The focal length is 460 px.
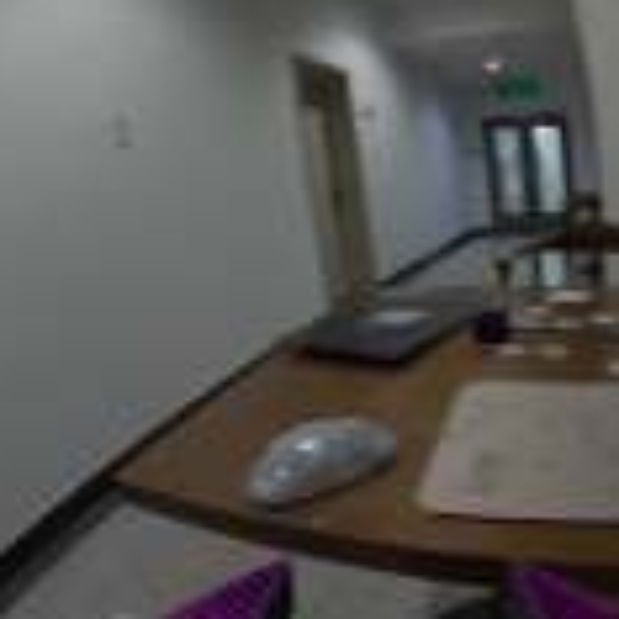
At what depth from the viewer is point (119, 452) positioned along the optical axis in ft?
6.212

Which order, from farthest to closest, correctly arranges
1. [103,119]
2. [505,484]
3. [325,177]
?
[325,177]
[103,119]
[505,484]

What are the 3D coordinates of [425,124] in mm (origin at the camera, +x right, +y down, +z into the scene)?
(1236, -2212, 4996)

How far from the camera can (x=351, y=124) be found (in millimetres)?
3712

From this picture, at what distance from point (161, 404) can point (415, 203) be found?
11.503 feet

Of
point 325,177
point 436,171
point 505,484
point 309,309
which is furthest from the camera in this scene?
point 436,171

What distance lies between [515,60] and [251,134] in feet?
12.669

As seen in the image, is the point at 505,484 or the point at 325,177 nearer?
the point at 505,484

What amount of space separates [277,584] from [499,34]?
5097 millimetres

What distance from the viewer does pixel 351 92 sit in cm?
367.2

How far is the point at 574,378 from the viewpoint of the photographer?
40.2 centimetres

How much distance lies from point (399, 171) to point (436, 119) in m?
1.493

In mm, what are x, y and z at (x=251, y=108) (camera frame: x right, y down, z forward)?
(-405, -1263, 2685)

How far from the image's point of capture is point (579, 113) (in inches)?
201.31

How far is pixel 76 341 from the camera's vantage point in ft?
5.795

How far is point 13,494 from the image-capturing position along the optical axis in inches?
55.91

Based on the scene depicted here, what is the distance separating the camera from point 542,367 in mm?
445

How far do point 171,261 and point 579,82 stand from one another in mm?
5799

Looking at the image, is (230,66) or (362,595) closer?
(362,595)

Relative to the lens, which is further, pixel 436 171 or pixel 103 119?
pixel 436 171

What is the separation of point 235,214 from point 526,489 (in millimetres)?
2506

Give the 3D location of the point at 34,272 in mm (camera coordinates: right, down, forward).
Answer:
(-1114, -205, 1607)

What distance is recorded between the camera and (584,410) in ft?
1.119
